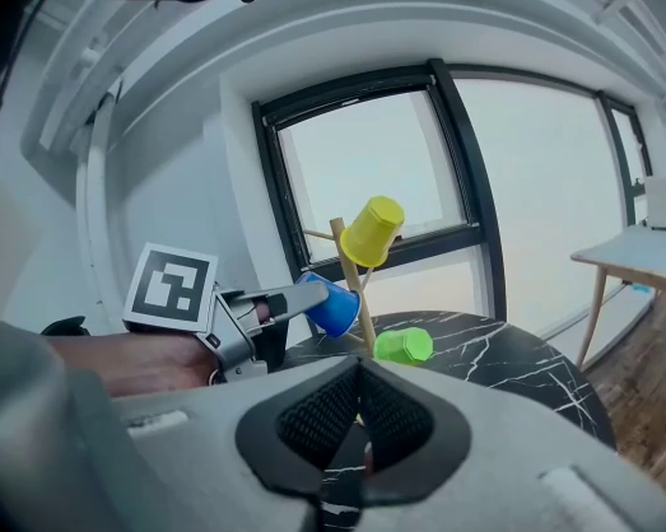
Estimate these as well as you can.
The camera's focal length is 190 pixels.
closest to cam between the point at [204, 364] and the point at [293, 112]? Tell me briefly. The nearer one is the point at [204, 364].
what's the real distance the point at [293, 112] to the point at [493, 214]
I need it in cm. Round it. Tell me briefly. About 103 cm.
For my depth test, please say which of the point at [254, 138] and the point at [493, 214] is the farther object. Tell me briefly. My answer is the point at [254, 138].
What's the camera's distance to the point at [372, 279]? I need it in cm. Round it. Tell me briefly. Its depth is about 90 cm.
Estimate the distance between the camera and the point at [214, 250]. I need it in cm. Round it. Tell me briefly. The camera is 62 cm from the point at [214, 250].
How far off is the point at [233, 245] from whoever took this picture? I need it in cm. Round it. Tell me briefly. 60 cm.
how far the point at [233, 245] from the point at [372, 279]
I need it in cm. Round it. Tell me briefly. It comes to 61 cm.
